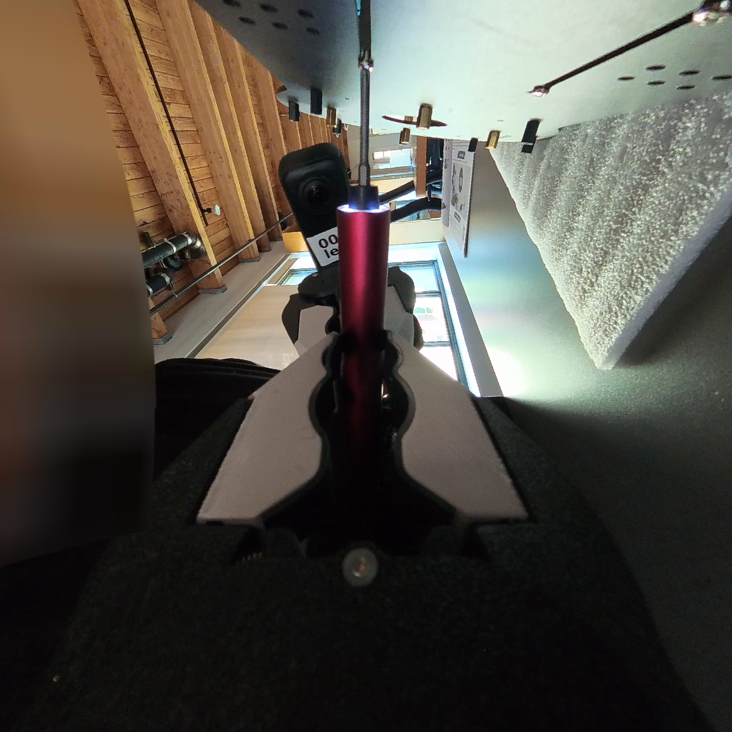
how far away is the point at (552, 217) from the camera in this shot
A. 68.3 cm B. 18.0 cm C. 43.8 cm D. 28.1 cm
B
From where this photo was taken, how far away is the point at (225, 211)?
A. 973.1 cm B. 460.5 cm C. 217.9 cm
B
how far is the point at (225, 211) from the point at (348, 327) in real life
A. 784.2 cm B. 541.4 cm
B
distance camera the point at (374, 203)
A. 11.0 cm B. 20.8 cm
A
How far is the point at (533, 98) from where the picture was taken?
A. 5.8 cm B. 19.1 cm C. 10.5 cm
C
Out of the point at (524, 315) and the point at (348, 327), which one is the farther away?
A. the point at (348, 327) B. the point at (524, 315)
B
